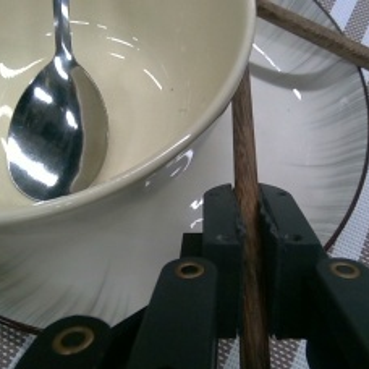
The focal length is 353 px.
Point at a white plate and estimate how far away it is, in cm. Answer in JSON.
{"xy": [311, 152], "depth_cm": 14.8}
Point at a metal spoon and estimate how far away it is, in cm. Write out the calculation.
Position in the image: (55, 138)
Endpoints: (25, 92), (107, 119)
Apparent span = sqrt((107 - 25)^2 + (119 - 92)^2) = 86 px
Actual span: about 2.8 cm
Depth = focal length * actual span / apparent span = 353 * 2.8 / 86 = 11.5 cm
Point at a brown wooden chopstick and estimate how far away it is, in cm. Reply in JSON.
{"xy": [243, 138], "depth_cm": 11.7}
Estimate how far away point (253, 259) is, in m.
0.090
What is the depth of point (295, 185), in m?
0.144
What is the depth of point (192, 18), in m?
0.125
